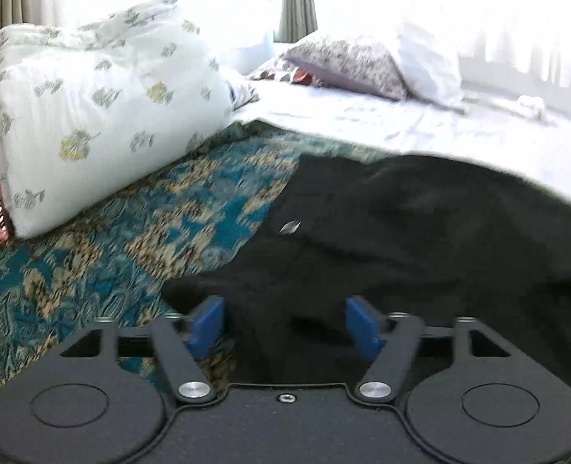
deeper object, the spot at (369, 233) vs the spot at (518, 39) ... The spot at (518, 39)
foreground pick, the spot at (98, 209) vs the spot at (291, 275) ... The spot at (291, 275)
the spot at (391, 83) depth from viewpoint ... 81.9 cm
the spot at (396, 50) camera distance ... 76.2 cm
the spot at (291, 275) distance from the spot at (98, 209) ... 27.9 cm
camera-to-spot at (119, 196) distance ... 37.9 cm
